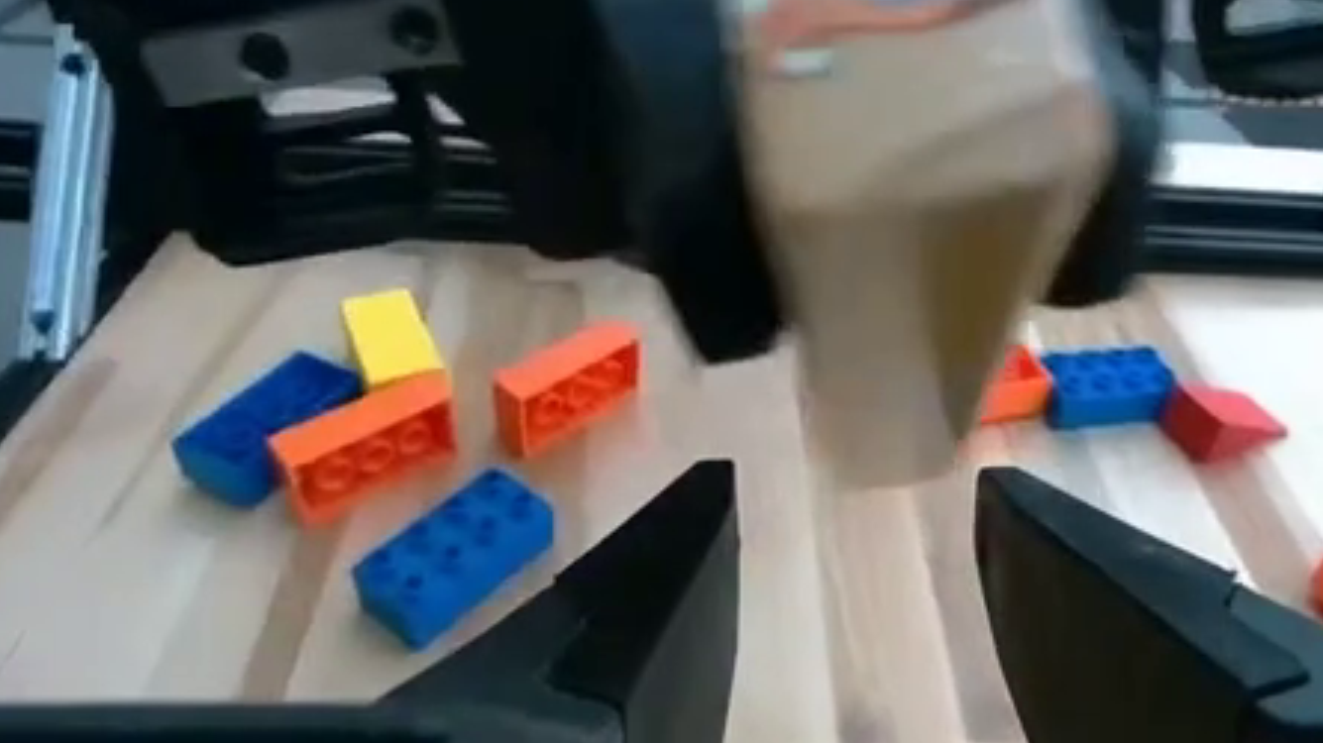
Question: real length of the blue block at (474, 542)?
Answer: 7 cm.

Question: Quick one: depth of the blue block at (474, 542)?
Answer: 34 cm.

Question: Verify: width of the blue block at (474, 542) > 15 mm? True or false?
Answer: True.

